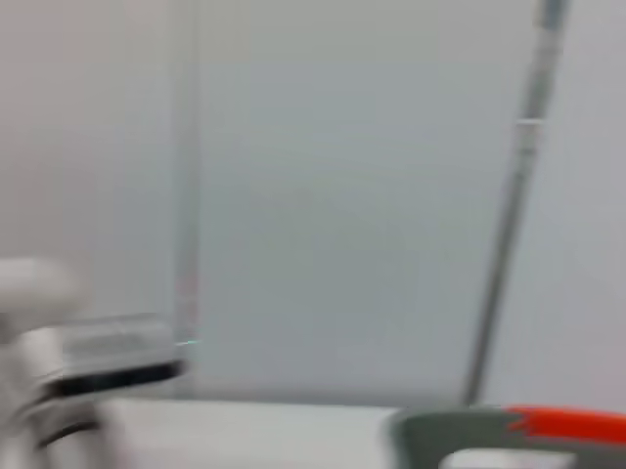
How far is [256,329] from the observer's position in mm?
756

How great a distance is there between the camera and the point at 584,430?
1.624 feet

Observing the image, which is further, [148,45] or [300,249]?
[300,249]

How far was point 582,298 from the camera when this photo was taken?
0.769 metres

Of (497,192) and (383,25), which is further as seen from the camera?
(497,192)

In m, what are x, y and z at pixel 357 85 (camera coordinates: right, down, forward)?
(0.042, -0.166, 0.648)

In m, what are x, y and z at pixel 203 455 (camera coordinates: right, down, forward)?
(-0.128, 0.243, 0.664)

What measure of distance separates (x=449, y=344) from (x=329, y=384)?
170 mm

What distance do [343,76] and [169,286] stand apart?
0.322 meters

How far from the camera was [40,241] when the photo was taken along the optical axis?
26.74 inches

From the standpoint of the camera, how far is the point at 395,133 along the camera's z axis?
0.674m

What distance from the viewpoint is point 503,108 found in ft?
2.218

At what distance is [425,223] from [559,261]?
0.586 ft

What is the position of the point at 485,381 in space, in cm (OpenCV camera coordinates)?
(22.9, 19.9, 82.1)

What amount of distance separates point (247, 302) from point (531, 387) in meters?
0.408

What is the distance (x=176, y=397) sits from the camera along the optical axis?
769 millimetres

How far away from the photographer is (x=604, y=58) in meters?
0.664

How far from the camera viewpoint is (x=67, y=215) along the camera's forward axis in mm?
670

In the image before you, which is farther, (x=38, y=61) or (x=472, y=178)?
(x=472, y=178)

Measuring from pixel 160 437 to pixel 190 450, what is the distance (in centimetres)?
4.2

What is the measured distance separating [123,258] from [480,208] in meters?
0.430
